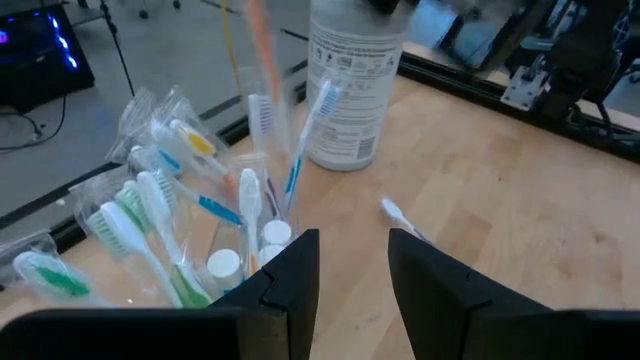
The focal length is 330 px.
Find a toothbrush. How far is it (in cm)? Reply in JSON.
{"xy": [56, 280], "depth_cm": 12.4}
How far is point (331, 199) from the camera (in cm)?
40.2
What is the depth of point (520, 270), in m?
0.351
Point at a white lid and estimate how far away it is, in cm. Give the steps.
Pixel: (223, 263)
Endpoints: (214, 276), (239, 260)
Size in the image = √((239 - 214)² + (276 - 260)²) = 30 px
True size ≈ 1.9 cm
Distance = focal length · true size / size in the image = 330 · 1.9 / 30 = 20.9 cm
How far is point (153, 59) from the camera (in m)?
2.375
